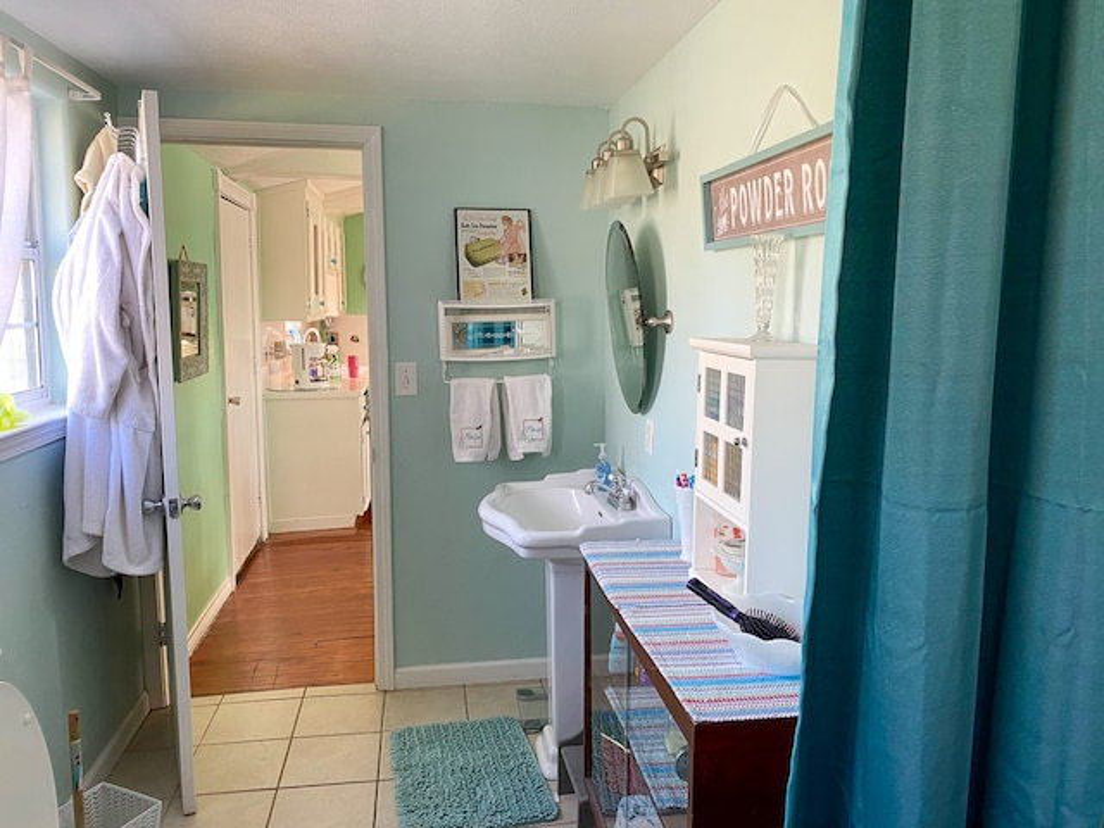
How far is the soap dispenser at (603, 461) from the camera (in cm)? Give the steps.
Edges: (603, 442), (603, 485)
Real size across the view ≈ 14.5 cm
Size in pixels = 485 − 442 = 43 px
Focal length ≈ 840 px
Distance from the camera = focal length × real size / size in pixels = 840 × 14.5 / 43 = 283.3 cm
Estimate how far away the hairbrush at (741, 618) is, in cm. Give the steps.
Edges: (687, 587), (800, 641)
Real size across the view ≈ 22.7 cm
Size in pixels = √((800 − 687)² + (641 − 587)²) = 125 px
Distance from the camera = focal length × real size / size in pixels = 840 × 22.7 / 125 = 152.5 cm
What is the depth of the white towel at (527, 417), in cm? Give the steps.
Edges: (517, 375), (522, 459)
Real size across the view ≈ 31.8 cm
Size in pixels = √((522 − 517)² + (459 − 375)²) = 84 px
Distance from the camera = focal length × real size / size in pixels = 840 × 31.8 / 84 = 318.0 cm
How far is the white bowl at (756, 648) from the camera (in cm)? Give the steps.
Edges: (712, 615), (802, 615)
Real size across the view ≈ 15.6 cm
Size in pixels = 802 − 712 = 90 px
Distance from the camera = focal length × real size / size in pixels = 840 × 15.6 / 90 = 145.6 cm
